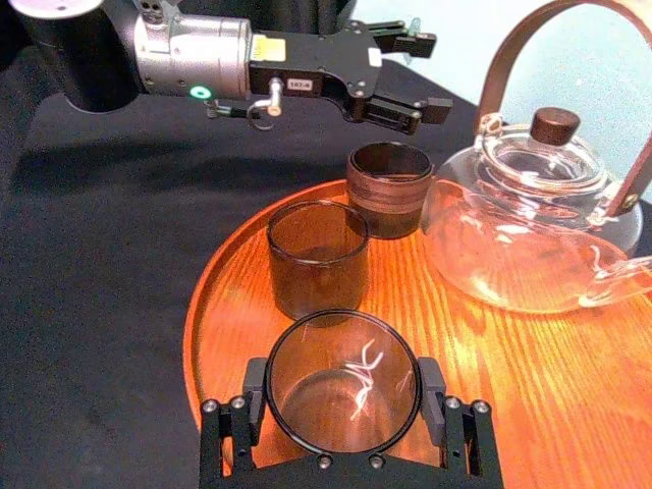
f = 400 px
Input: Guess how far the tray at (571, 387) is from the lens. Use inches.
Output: 9.5 inches
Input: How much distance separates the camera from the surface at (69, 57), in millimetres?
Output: 272 millimetres
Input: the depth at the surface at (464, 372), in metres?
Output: 0.249 metres
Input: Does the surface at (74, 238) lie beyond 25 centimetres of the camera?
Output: yes
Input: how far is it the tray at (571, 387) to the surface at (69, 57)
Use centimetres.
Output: 39.0 centimetres
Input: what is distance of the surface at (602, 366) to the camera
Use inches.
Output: 9.9 inches
